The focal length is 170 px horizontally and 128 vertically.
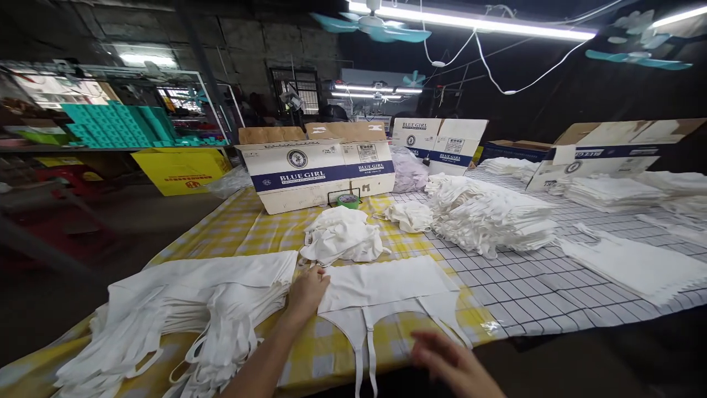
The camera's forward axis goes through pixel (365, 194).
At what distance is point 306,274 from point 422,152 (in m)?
1.171

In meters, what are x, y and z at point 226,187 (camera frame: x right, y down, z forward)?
(-0.700, -0.049, 0.880)

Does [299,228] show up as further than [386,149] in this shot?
No

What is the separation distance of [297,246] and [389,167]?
0.615 meters

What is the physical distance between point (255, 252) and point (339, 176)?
46.8 cm

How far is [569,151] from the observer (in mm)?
848

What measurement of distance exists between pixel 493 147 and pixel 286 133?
260.7cm

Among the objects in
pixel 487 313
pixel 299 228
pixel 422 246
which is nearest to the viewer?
pixel 487 313

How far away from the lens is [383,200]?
850mm

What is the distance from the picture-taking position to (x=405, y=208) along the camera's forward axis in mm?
640

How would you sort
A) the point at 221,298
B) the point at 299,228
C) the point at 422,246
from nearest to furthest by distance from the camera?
1. the point at 221,298
2. the point at 422,246
3. the point at 299,228

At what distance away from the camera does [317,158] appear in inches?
28.33

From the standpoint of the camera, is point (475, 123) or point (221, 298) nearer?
point (221, 298)

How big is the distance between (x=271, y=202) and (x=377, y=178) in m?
0.484

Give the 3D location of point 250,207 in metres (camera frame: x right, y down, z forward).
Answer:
(-0.502, 0.075, 0.769)

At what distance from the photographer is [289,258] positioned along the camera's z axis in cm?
46.0

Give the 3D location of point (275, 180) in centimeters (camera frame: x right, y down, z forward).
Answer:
(-34.8, -7.4, 67.8)

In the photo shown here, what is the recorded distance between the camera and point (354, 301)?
1.231 feet

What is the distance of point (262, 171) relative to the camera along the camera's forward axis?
65.8 cm

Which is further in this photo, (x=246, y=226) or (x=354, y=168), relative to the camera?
(x=354, y=168)

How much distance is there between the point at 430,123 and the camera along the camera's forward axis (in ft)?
3.643

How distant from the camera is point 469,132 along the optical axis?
0.969 metres

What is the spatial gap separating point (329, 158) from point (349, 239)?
1.511 feet
